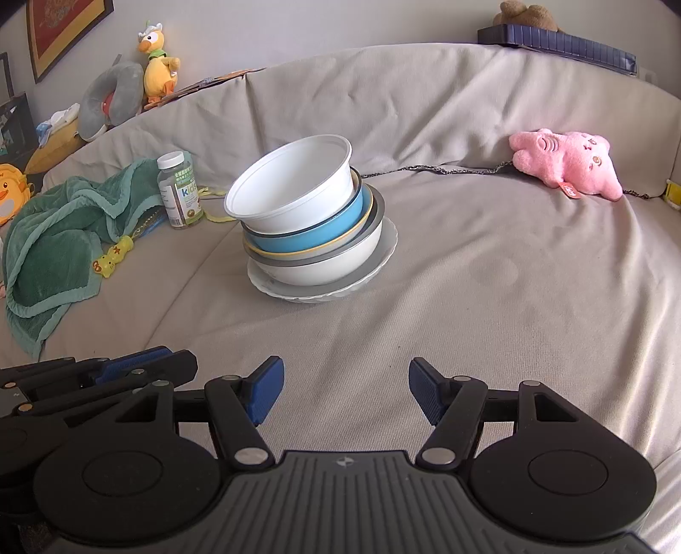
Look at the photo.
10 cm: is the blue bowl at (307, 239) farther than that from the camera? Yes
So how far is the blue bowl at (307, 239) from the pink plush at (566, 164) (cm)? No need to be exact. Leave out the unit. 51
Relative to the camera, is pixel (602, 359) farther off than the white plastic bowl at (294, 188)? No
